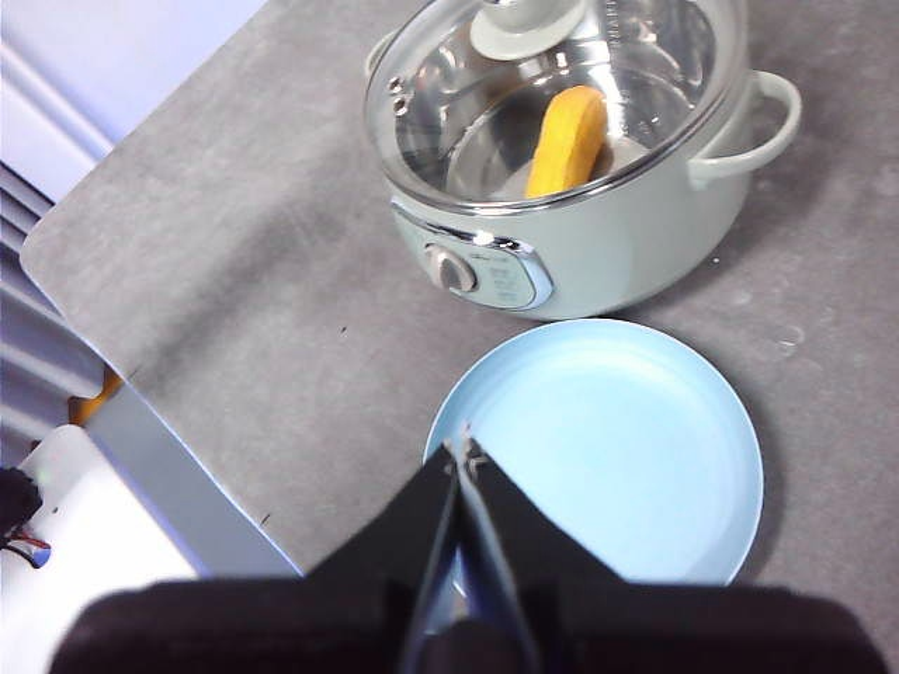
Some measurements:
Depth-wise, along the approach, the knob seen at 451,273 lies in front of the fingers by 26.9 cm.
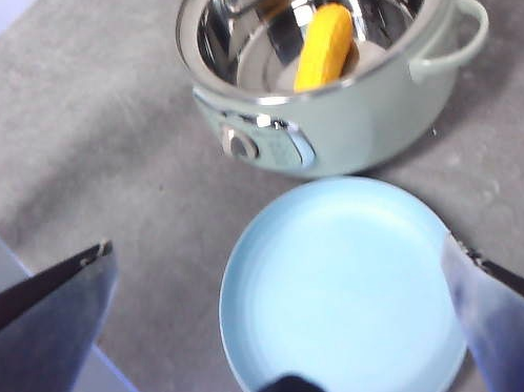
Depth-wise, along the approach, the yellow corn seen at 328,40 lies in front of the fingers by 31.9 cm.
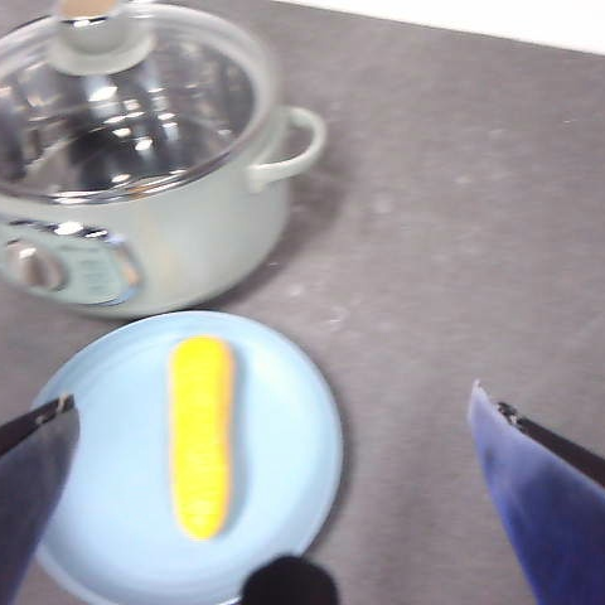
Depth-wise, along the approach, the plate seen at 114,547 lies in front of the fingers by 14.3 cm.
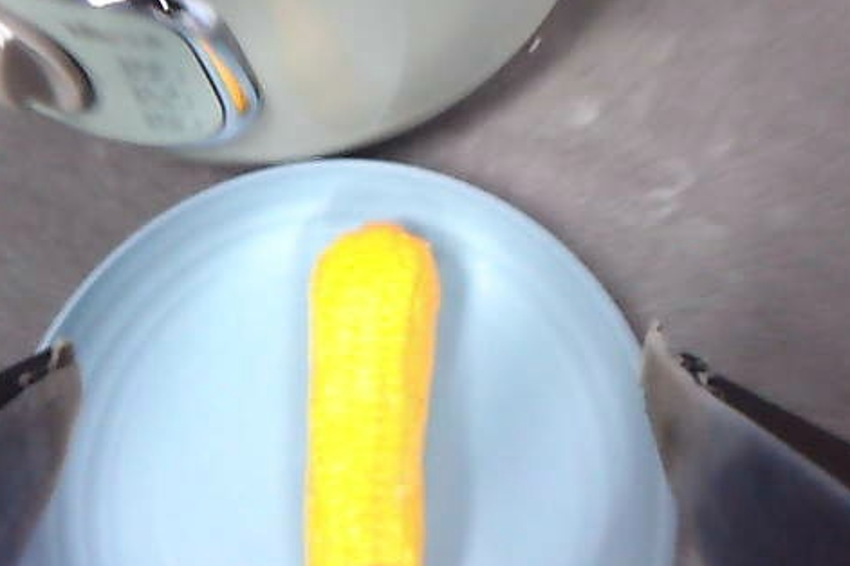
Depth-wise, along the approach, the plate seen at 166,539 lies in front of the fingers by 8.3 cm.
